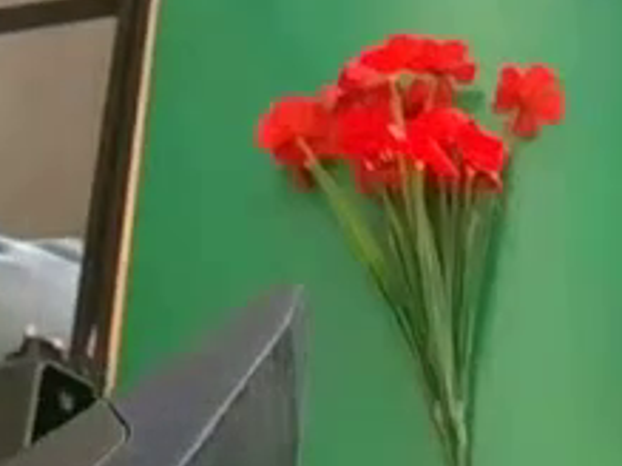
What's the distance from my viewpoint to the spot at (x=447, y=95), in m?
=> 0.451
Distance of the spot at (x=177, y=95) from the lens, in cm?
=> 52.1
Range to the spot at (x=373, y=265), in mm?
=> 412
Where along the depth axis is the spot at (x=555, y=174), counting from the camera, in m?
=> 0.425
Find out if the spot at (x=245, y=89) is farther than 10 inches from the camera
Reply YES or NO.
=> YES
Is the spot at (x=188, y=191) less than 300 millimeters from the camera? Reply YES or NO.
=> NO
